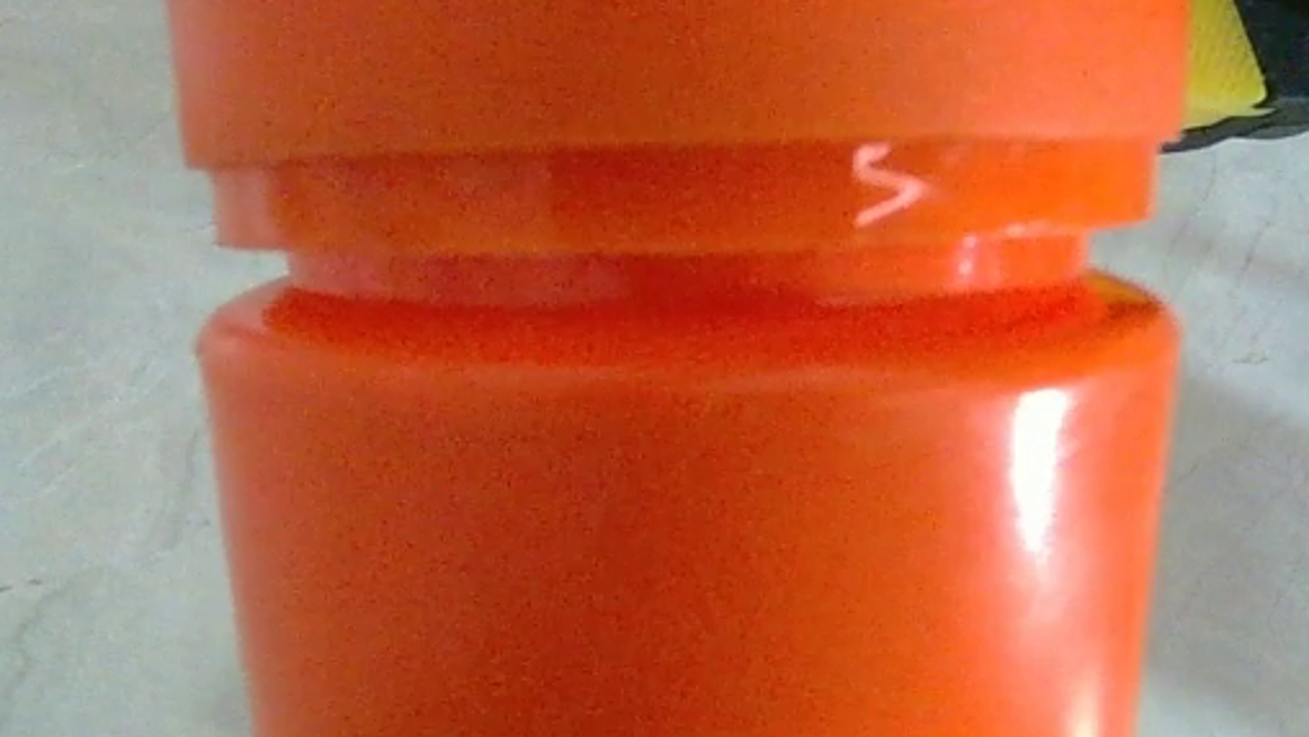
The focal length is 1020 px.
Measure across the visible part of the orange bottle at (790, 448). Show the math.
Actual size ≈ 5.4 cm
Opposite edges: (217, 448), (1163, 448)
Apparent size = 1163 - 217 = 946 px
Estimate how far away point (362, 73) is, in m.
0.051
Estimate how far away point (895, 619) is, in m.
0.050
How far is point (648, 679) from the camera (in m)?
0.049
